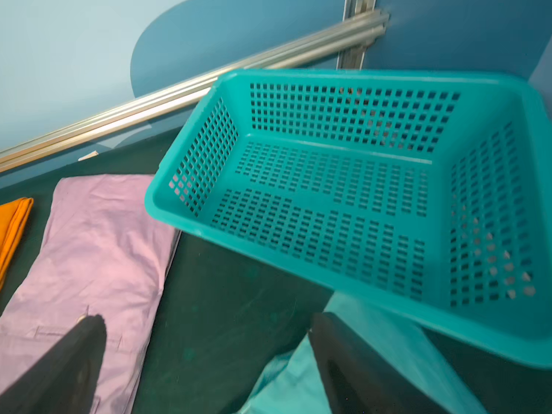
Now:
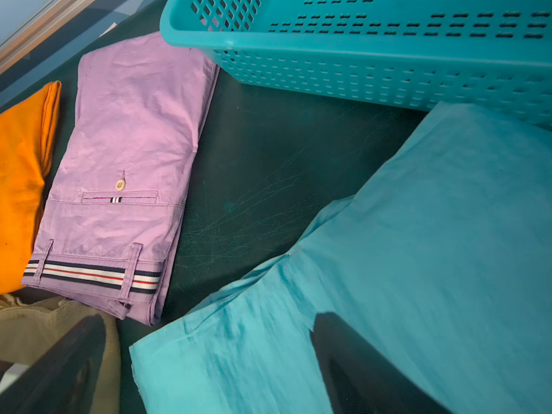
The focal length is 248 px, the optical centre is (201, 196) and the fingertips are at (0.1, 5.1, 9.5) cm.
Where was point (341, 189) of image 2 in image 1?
[282, 342]
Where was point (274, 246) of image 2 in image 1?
[227, 400]
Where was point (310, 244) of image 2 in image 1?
[258, 405]
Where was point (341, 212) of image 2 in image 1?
[281, 373]
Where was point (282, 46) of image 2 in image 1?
[235, 244]
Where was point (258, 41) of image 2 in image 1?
[220, 237]
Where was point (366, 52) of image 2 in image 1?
[289, 266]
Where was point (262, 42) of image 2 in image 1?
[222, 239]
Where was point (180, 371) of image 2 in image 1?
out of view
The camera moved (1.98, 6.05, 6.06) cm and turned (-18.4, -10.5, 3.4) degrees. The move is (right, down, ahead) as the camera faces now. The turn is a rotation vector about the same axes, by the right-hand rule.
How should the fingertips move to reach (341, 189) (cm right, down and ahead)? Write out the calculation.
Match in image 1: (282, 342)
Lens distortion: small, but non-square pixels can throw off triangulation
Estimated depth ≈ 22.5 cm
Right of the camera = (x - centre x) * depth / focal length = (341 - 201) * 22.5 / 248 = 12.7 cm
Down from the camera = (y - centre y) * depth / focal length = (189 - 196) * 22.5 / 248 = -0.6 cm
Offset = (right, down, depth) - fingertips = (12.7, -0.6, 22.5) - (0.1, 5.1, 9.5) = (12.6, -5.7, 13.0) cm
Between the fingers? no
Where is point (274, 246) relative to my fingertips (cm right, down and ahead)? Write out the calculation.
Match in image 1: (227, 400)
Lens distortion: small, but non-square pixels can throw off triangulation
Estimated depth ≈ 23.6 cm
Right of the camera ≈ 6.9 cm
Down from the camera ≈ 4.4 cm
Offset = (right, down, depth) - fingertips = (6.9, 4.4, 23.6) - (0.1, 5.1, 9.5) = (6.8, -0.7, 14.1) cm
Between the fingers? no
